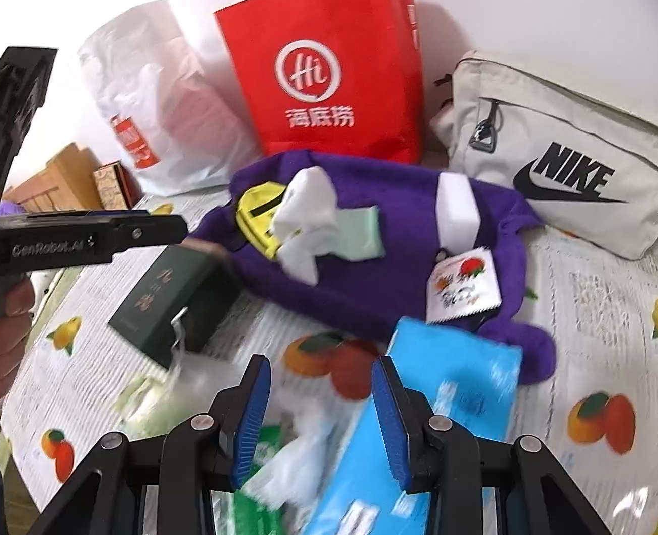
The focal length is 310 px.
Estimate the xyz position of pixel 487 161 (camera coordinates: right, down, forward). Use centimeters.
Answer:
(17.9, -12.1, 30.5)

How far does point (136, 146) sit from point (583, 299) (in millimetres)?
605

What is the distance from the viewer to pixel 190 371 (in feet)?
0.77

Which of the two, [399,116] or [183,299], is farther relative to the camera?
[399,116]

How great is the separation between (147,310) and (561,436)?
0.36 m

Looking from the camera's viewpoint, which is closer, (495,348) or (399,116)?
(495,348)

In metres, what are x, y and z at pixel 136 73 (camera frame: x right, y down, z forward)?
(-0.257, -0.268, 0.299)

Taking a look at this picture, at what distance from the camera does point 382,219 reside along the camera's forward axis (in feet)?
1.13

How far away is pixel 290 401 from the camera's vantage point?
227 mm

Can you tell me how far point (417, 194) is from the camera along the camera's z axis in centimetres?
35.9

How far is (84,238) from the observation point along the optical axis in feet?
0.32

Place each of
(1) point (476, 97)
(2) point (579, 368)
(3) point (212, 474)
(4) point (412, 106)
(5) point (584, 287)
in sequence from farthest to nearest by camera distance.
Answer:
(4) point (412, 106) → (1) point (476, 97) → (5) point (584, 287) → (2) point (579, 368) → (3) point (212, 474)

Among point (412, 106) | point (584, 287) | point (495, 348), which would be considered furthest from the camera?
point (412, 106)

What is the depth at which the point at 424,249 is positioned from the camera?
0.30m

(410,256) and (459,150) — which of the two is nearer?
(410,256)

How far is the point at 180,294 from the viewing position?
24.3cm

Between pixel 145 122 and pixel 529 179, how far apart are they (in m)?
0.49

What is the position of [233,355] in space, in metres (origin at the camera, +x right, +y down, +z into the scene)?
(-0.087, 0.080, 0.265)

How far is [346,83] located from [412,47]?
0.10 meters

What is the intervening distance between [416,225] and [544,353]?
0.19m

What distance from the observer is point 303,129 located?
1.296 feet

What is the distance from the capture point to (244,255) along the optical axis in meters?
0.34

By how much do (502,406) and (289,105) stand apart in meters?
0.40
